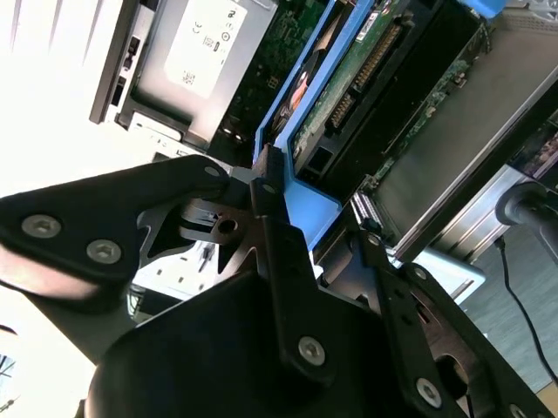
<question>So how far away from us is pixel column 341, row 338 in this picture (centimetres)? Leave out the unit.</question>
<answer>7.8</answer>
<question>How far does pixel column 94, row 38 lie from the point of view of this shot (centimetres)? Leave out the unit.</question>
<answer>41.0</answer>
<question>From pixel column 282, row 191, how far is pixel column 268, row 151 (centimetres)? Leave out the unit.</question>
<answer>3.9</answer>
<question>Work out how far pixel column 324, row 340 is from the camera's viewpoint. In centimetres, please. Leave out the unit.</question>
<answer>6.9</answer>
<question>Pick the farther one: pixel column 282, row 191 or pixel column 268, row 151.</question>
<answer>pixel column 268, row 151</answer>
<question>How much distance lies between pixel column 219, row 305 and pixel column 324, row 340, point to point (centimetres)? Leave out the unit.</question>
<answer>2.3</answer>
<question>How far does the camera sit from pixel column 24, row 113 (centimetres)? Leave out the unit.</question>
<answer>45.3</answer>
